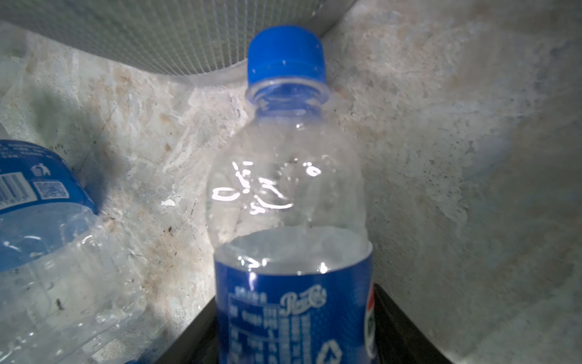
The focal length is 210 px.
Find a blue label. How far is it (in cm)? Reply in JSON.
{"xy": [328, 320], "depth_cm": 5.6}
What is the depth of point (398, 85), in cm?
9.2
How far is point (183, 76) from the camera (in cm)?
12.2
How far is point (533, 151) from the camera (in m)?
0.080
